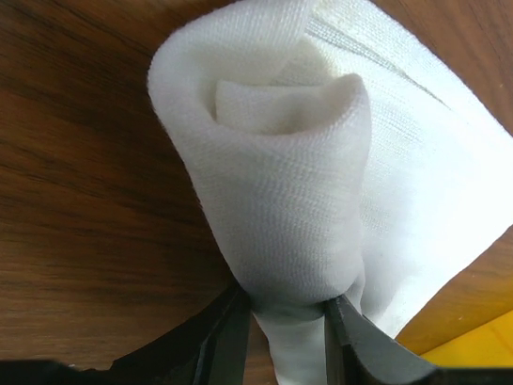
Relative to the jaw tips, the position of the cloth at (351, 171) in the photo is higher.
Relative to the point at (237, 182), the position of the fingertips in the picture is lower.
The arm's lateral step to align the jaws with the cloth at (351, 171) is 2.0 cm right.
